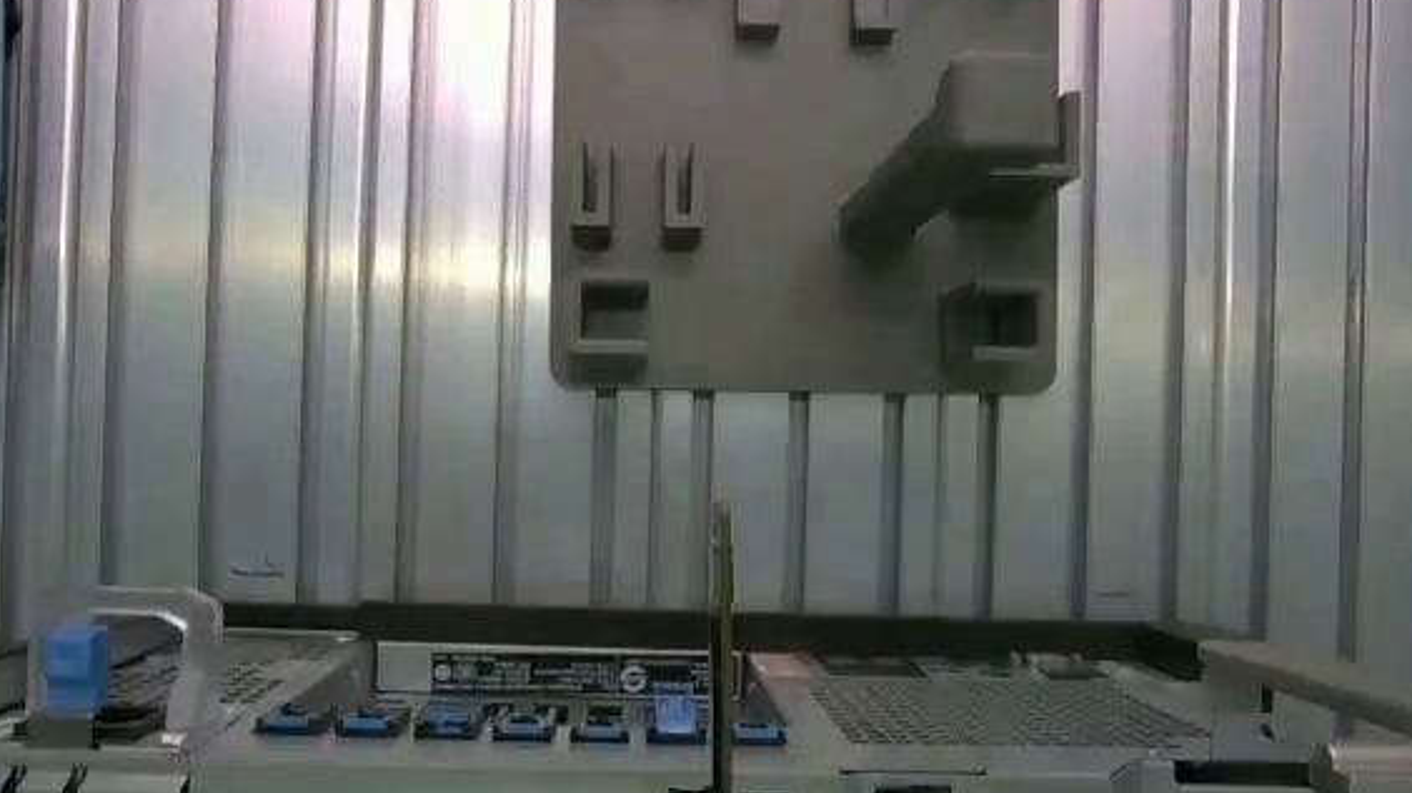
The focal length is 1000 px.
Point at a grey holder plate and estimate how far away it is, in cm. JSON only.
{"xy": [794, 36], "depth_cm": 40.2}
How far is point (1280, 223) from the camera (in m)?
0.418
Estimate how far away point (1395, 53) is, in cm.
42.0
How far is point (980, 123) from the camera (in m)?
0.265
